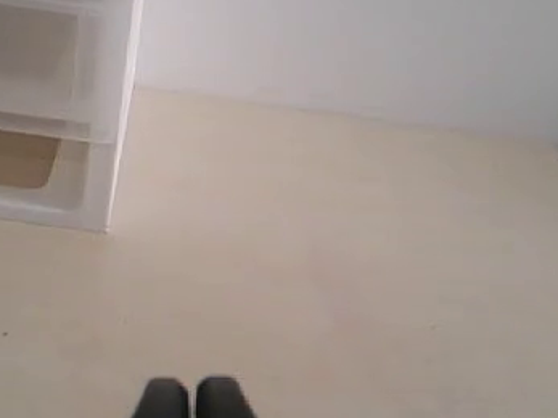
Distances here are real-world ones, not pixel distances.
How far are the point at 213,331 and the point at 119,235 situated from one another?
9.7cm

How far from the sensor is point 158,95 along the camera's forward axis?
2.147 feet

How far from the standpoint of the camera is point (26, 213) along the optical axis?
17.70 inches

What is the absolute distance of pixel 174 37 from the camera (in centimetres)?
65.2

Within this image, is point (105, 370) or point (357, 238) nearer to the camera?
point (105, 370)

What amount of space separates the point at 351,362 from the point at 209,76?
0.342 metres

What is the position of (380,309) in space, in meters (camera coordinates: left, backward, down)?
(-0.056, -0.452, 0.057)

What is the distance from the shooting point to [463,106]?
2.335 ft

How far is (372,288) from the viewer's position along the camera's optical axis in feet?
1.543

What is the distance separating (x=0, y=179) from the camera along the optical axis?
1.546 feet

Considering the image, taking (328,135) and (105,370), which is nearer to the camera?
(105,370)

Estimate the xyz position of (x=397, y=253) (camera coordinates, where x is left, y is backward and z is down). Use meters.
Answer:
(-0.075, -0.512, 0.028)

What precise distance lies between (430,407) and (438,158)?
1.005 feet

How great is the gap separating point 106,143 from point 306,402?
0.597 ft

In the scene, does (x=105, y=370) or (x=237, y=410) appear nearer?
(x=237, y=410)

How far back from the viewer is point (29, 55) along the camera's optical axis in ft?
1.351

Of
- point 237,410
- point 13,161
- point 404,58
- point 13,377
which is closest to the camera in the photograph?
point 237,410

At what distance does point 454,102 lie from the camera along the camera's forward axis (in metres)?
0.708

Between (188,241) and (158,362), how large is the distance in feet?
0.365

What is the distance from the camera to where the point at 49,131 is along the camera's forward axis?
0.434 m

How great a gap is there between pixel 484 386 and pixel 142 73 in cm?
39.1

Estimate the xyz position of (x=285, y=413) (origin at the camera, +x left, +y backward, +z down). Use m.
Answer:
(-0.003, -0.363, 0.094)

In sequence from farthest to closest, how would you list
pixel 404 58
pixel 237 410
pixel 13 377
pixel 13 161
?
pixel 404 58 > pixel 13 161 > pixel 13 377 > pixel 237 410
